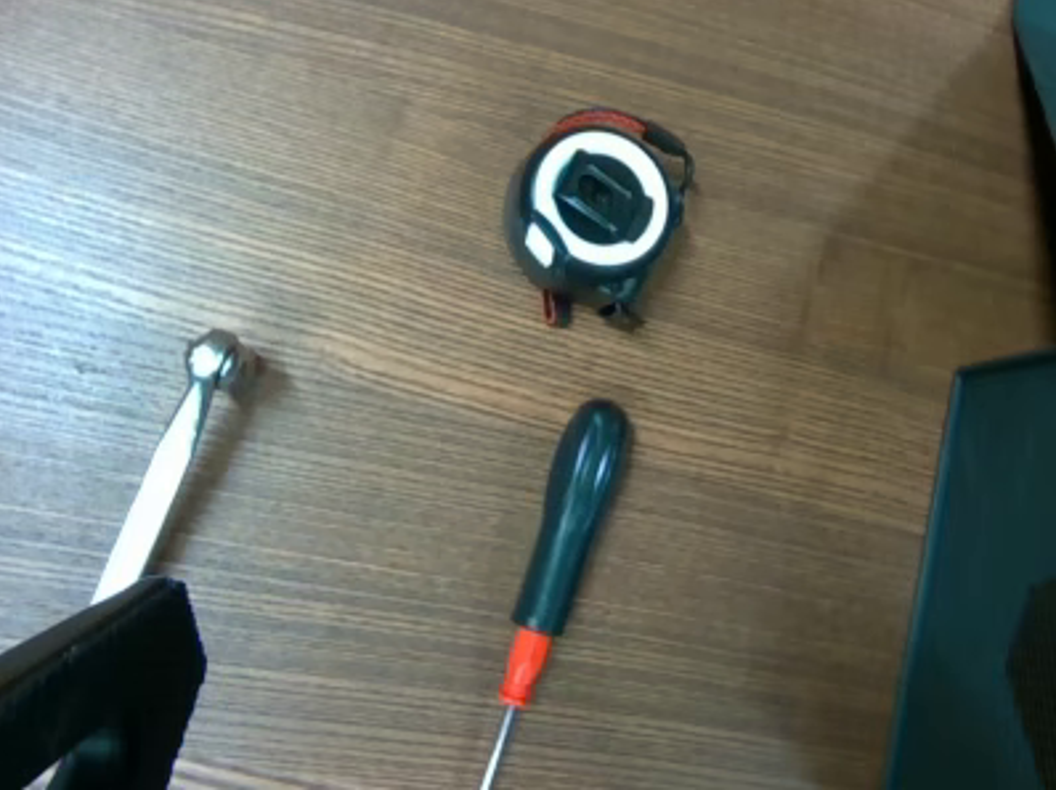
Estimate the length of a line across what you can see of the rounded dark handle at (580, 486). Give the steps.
Real size ≈ 7.4 cm
Opposite edges: (534, 627), (608, 403)
Apparent size = √((608 − 534)² + (627 − 403)²) = 236 px
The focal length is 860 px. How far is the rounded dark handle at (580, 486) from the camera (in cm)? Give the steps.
Distance from the camera = focal length × real size / apparent size = 860 × 7.4 / 236 = 27.0 cm
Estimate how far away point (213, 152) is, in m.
0.286
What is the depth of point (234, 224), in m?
0.284
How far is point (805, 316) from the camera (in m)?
0.326
